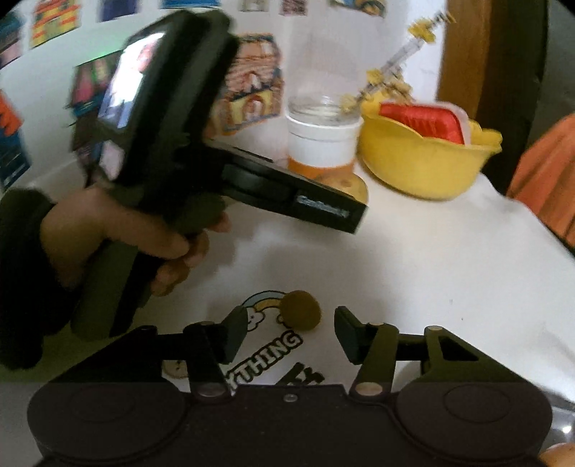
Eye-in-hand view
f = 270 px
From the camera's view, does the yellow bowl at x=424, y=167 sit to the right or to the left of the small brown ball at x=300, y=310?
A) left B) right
B
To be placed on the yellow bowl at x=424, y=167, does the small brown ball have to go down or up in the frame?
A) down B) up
B
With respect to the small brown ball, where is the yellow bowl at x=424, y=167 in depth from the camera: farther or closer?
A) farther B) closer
A
